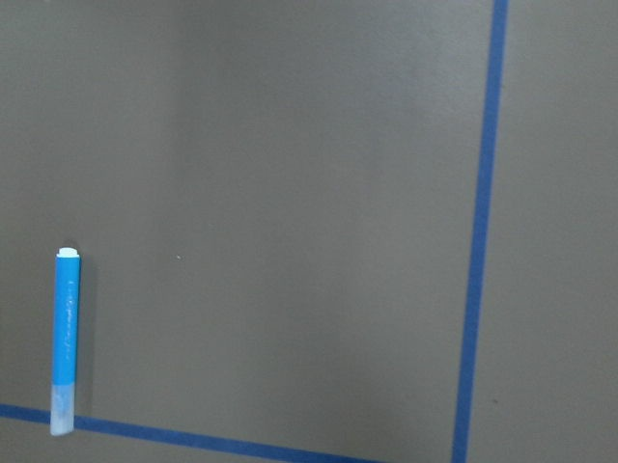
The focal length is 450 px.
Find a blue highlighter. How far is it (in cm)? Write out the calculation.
Position in the image: (68, 258)
Opposite edges: (62, 434), (68, 248)
Span in pixels = sqrt((68 - 62)^2 + (434 - 248)^2) = 186 px
Physical span: about 14.0 cm
Distance = focal length * physical span / span in pixels = 450 * 14.0 / 186 = 33.9 cm
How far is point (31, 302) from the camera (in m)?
0.338
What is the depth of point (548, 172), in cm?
30.6
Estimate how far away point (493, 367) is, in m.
0.307
